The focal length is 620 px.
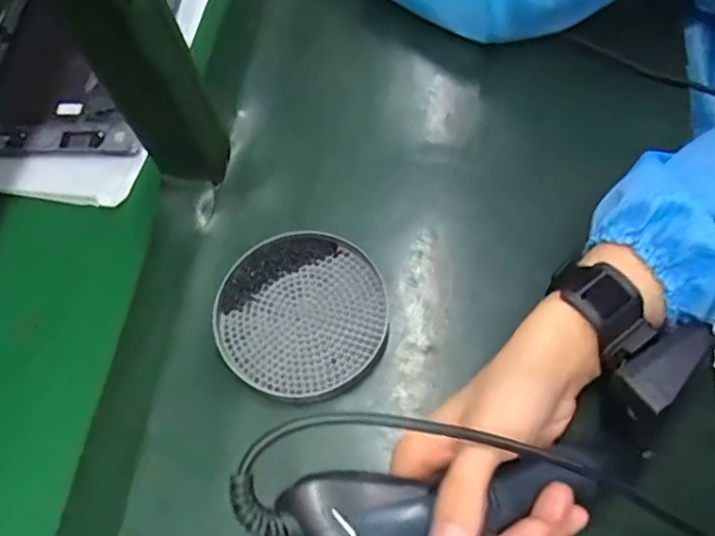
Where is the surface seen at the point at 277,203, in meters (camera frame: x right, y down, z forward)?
(-0.061, -0.050, 0.476)

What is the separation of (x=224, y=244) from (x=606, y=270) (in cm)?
25.9

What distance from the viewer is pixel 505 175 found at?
18.83 inches

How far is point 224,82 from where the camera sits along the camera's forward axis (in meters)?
0.500

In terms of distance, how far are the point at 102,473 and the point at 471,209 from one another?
306 mm

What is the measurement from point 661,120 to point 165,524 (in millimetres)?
460

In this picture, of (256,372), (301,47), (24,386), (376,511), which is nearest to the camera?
(376,511)

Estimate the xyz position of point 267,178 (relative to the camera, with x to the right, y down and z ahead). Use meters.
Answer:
(-0.070, -0.070, 0.484)

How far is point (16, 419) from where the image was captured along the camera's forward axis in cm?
46.2

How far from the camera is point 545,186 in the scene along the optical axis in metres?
0.478

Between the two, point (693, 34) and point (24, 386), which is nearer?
point (24, 386)

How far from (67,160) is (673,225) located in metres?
0.443

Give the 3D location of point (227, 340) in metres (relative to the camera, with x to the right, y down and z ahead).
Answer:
(-0.086, 0.048, 0.410)

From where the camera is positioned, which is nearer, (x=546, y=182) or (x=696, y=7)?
(x=546, y=182)

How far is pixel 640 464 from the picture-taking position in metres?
0.358

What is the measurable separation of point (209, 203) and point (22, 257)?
0.507ft

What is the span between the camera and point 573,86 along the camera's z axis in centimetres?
49.1

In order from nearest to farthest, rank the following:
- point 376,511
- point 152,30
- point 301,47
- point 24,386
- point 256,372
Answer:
point 376,511, point 152,30, point 256,372, point 24,386, point 301,47

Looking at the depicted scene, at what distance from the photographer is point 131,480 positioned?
1.254 feet

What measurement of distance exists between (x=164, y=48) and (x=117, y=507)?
0.276 m

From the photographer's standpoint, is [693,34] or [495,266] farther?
[693,34]

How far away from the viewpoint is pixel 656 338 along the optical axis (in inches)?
13.86

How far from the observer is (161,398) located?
39.7 cm
